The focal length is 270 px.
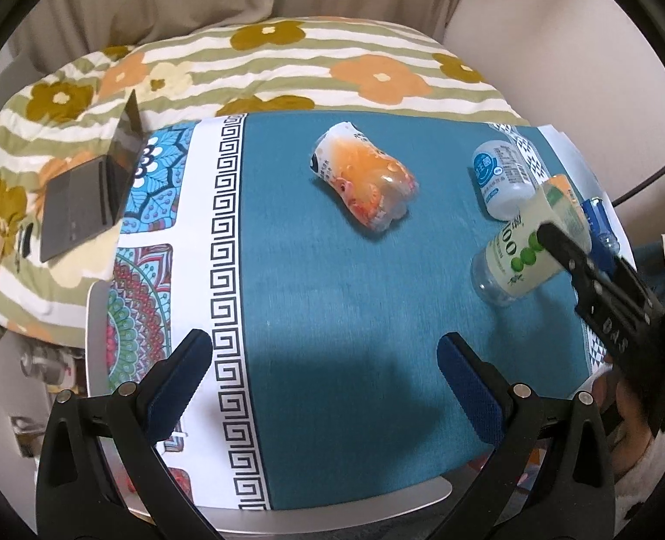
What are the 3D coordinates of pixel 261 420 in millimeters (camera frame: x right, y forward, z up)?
(-53, 175, -115)

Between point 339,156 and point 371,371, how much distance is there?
171 mm

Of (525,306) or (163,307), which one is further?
(525,306)

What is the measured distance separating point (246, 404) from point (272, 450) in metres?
0.042

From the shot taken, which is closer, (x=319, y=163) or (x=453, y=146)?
(x=319, y=163)

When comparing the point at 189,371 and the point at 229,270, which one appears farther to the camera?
the point at 229,270

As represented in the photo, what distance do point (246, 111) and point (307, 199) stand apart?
1.482ft

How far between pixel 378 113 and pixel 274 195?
0.185 m

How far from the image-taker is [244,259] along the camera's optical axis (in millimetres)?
215

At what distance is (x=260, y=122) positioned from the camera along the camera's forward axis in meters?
0.270

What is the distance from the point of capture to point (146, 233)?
21.0 centimetres

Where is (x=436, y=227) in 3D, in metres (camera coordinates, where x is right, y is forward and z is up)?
(0.102, 0.247, 0.041)

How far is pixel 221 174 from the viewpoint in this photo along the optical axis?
240 mm

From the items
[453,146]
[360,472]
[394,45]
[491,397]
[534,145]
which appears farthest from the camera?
[394,45]

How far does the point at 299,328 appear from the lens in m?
0.203

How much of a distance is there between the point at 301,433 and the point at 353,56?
91.7 centimetres

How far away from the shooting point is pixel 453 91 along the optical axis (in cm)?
63.1

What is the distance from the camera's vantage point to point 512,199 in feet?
0.716

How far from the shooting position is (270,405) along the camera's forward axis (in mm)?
180

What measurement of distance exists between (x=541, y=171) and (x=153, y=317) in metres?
0.543

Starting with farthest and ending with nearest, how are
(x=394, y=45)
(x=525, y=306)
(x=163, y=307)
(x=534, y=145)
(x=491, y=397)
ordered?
1. (x=394, y=45)
2. (x=534, y=145)
3. (x=525, y=306)
4. (x=163, y=307)
5. (x=491, y=397)

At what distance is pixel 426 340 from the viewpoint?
0.209 meters

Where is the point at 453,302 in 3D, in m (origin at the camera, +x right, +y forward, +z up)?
(0.108, 0.223, -0.030)
